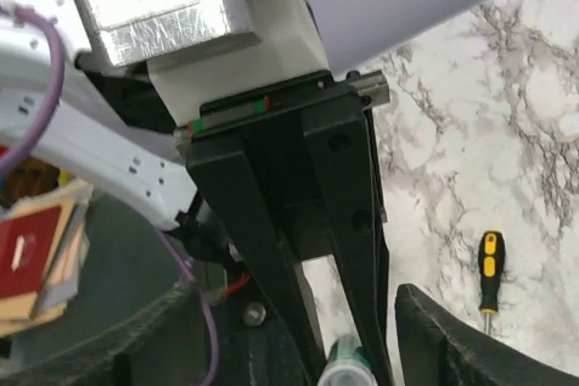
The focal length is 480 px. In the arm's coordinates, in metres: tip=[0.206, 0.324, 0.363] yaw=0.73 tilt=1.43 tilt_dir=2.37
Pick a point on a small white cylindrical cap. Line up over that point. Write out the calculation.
Small white cylindrical cap: pixel (346, 382)
Where the gripper would land: (355, 339)
Gap right in the picture ~ 0.001 m
Gap up in the picture ~ -0.020 m
Picture right, in the arm's axes = (cos(yaw), sin(yaw)) = (cos(0.73), sin(0.73)) = (0.745, 0.667)
Picture up, in the arm's axes = (-sin(yaw), cos(yaw)) = (-0.667, 0.745)
Move = gap right * picture right + gap up * picture up = 0.001 * (0.745, 0.667) + (-0.020) * (-0.667, 0.745) = (0.014, -0.014) m
Goal = tip + move = (0.206, 0.324) + (0.014, -0.014) = (0.220, 0.310) m
Distance to move = sqrt(0.014**2 + (-0.014)**2) = 0.01980 m
Lined up before moving (within 0.02 m)? 0.01980 < 0.02, so yes
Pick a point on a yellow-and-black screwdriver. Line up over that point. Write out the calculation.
Yellow-and-black screwdriver: pixel (492, 255)
Where the gripper would land: (355, 339)
Gap right in the picture ~ 0.046 m
Gap up in the picture ~ 0.160 m
Picture right, in the arm's axes = (cos(yaw), sin(yaw)) = (cos(0.73), sin(0.73)) = (0.745, 0.667)
Picture up, in the arm's axes = (-sin(yaw), cos(yaw)) = (-0.667, 0.745)
Move = gap right * picture right + gap up * picture up = 0.046 * (0.745, 0.667) + 0.160 * (-0.667, 0.745) = (-0.072, 0.150) m
Goal = tip + move = (0.206, 0.324) + (-0.072, 0.150) = (0.134, 0.474) m
Distance to move = sqrt((-0.072)**2 + 0.150**2) = 0.166 m
Lined up before moving (within 0.02 m)? 0.166 >= 0.02, so no
